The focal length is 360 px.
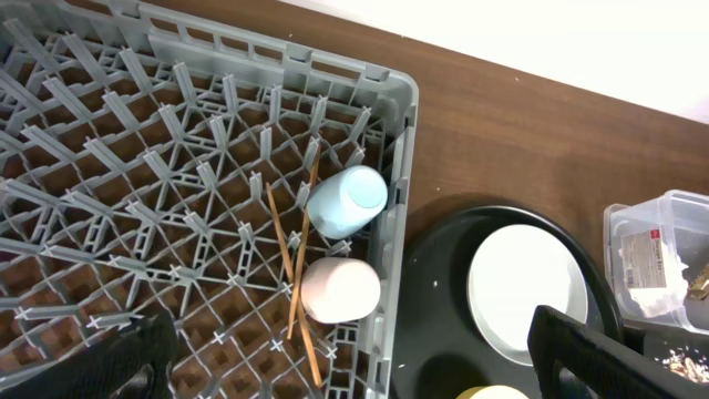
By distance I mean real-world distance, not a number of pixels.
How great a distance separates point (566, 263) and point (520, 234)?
87mm

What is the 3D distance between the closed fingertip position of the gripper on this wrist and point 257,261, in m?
0.353

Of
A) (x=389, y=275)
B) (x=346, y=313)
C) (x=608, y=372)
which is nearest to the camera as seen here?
(x=608, y=372)

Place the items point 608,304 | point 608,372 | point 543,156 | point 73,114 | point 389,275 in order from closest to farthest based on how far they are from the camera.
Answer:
point 608,372 → point 389,275 → point 73,114 → point 608,304 → point 543,156

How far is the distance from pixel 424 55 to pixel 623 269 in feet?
1.456

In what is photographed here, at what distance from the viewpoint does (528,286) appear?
51.1 centimetres

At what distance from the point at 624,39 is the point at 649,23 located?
0.110 feet

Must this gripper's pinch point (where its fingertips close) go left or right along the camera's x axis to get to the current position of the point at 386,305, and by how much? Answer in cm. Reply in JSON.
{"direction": "right", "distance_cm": 3.2}

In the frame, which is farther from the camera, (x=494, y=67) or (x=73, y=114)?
(x=494, y=67)

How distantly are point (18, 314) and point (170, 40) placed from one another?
1.079ft

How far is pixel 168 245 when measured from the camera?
405mm

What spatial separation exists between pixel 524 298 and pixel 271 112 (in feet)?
1.403

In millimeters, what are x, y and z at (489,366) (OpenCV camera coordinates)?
(176, 219, 471)

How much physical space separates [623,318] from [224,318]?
21.81 inches

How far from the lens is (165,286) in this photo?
398 millimetres

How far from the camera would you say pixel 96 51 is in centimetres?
44.8

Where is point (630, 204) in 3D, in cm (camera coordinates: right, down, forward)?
(46.4, 0.8, 60.0)

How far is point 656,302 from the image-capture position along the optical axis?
1.539ft

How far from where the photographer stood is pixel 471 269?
0.488 m

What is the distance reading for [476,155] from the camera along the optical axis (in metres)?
0.554

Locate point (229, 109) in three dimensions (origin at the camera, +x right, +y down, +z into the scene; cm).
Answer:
(-15.9, -11.5, 45.5)

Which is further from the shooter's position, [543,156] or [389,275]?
[543,156]

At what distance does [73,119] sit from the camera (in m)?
0.423

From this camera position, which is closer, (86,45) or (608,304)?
(86,45)

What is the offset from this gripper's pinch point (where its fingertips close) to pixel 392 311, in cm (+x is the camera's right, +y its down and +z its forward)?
(3.8, 7.8, 26.5)

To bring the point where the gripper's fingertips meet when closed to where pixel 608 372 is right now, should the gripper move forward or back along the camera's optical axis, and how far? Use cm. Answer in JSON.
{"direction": "back", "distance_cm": 2.8}

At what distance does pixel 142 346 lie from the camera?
8.0 centimetres
